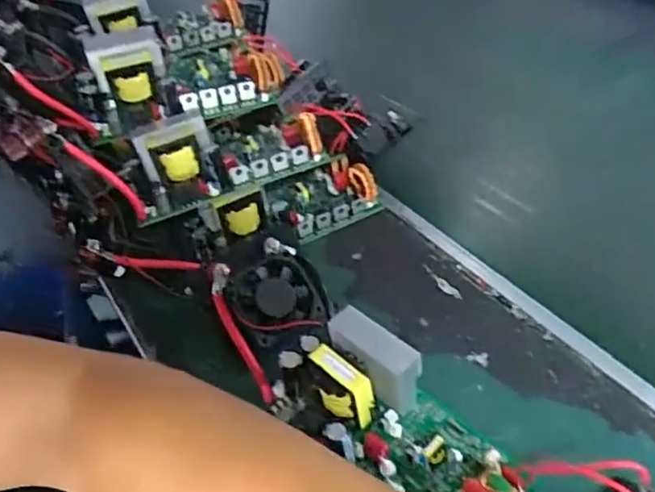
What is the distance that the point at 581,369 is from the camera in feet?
1.462

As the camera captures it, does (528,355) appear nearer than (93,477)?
No

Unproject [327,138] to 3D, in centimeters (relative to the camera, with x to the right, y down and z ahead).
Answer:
(0.0, -12.3, 67.8)

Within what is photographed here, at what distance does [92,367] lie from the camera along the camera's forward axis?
1.044 ft

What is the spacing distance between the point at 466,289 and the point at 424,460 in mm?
174

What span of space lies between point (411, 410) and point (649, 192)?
797 millimetres

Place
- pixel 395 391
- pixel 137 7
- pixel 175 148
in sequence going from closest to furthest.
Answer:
1. pixel 395 391
2. pixel 175 148
3. pixel 137 7

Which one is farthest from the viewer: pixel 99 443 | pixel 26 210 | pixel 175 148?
pixel 26 210

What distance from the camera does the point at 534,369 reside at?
447mm

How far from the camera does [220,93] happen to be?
61.9cm

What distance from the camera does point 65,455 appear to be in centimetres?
29.1

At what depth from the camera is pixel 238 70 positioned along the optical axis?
64.7cm

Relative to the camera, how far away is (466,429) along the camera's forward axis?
16.50 inches

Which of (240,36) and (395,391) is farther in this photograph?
(240,36)

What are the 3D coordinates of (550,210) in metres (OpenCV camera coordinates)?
(0.407, -0.065, 1.081)

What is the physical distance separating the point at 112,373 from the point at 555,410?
30.0 cm

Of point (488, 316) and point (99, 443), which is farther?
point (488, 316)

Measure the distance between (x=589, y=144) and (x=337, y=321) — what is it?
79.2 cm

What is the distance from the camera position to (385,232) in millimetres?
587

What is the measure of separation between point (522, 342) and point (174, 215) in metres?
0.325

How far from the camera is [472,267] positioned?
1.759 feet

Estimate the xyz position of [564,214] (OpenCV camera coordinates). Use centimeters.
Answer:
(43.2, -5.8, 108.1)

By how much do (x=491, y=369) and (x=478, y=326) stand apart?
0.042m
